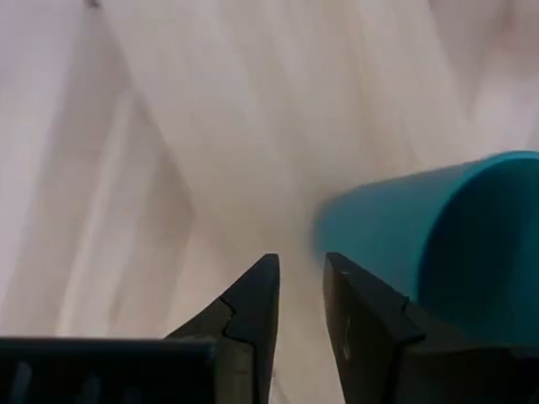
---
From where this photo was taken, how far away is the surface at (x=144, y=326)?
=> 35.1 cm
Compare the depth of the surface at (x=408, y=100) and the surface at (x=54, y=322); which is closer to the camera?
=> the surface at (x=408, y=100)
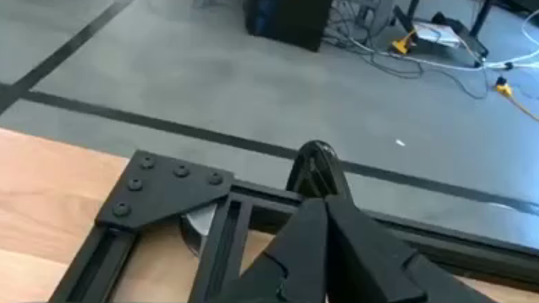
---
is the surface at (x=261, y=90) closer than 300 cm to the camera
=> yes
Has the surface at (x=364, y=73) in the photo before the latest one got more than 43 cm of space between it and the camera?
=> no
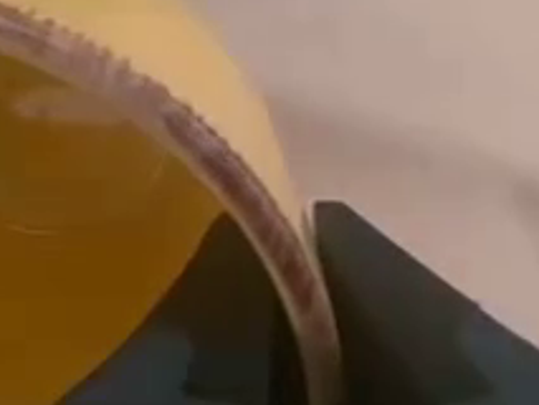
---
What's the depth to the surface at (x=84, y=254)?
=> 15.4 cm
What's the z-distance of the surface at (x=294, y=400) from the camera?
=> 7.8 cm
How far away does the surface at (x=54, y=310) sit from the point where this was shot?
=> 14.5 cm
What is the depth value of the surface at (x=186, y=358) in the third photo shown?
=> 6.4 cm
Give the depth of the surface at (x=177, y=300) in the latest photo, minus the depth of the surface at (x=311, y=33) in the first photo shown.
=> -15.6 cm
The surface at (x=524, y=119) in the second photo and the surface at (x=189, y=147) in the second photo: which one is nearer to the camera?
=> the surface at (x=189, y=147) in the second photo
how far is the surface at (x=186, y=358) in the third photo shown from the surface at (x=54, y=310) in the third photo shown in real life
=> 8.7 cm
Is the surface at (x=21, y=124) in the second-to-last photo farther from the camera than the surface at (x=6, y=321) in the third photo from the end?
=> yes
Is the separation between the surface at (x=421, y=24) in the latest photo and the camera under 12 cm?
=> no
